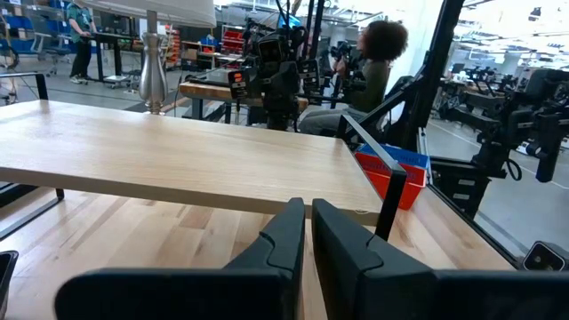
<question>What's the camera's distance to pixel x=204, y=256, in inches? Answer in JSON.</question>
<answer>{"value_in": 14.3}</answer>
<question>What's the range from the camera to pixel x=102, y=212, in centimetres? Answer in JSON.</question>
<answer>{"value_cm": 42.1}</answer>
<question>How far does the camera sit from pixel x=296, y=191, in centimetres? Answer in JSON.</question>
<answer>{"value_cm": 22.6}</answer>
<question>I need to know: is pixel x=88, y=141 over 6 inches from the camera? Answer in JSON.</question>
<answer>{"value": true}</answer>
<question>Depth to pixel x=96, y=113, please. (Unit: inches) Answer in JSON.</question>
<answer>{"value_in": 14.1}</answer>
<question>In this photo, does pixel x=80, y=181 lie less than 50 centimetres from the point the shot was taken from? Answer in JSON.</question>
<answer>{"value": true}</answer>
